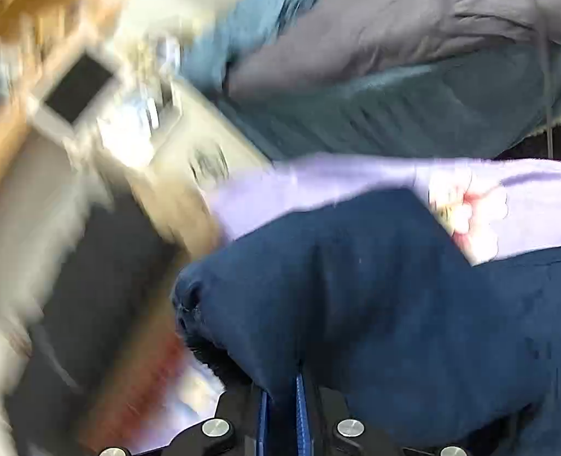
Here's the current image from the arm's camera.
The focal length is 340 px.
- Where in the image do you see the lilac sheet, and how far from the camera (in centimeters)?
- 554,196, 29.7 cm
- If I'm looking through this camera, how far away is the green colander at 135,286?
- can't see any green colander
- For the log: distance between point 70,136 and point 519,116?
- about 144.7 cm
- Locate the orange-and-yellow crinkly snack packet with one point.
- no orange-and-yellow crinkly snack packet in view
